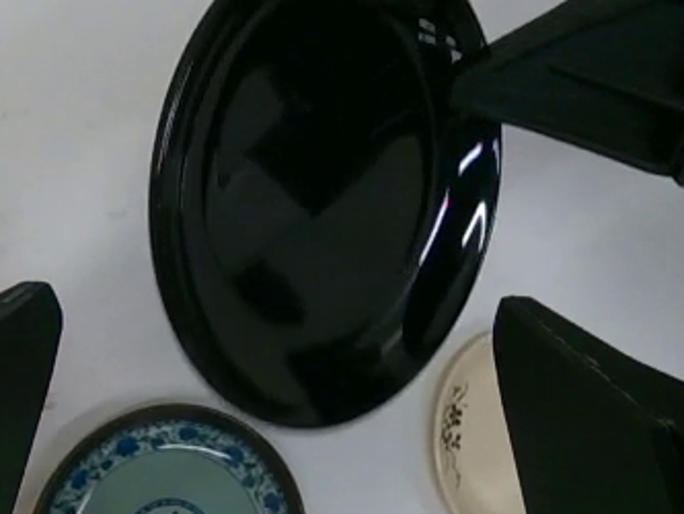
Input: Which way along the left-right axis of the frame is the hand from the black plate seen at (x=325, y=196)?
Output: left
Input: Would the gripper fingertips undershoot the black plate seen at (x=325, y=196) given a forward move of 60 mm? Reply YES or NO.
Output: YES
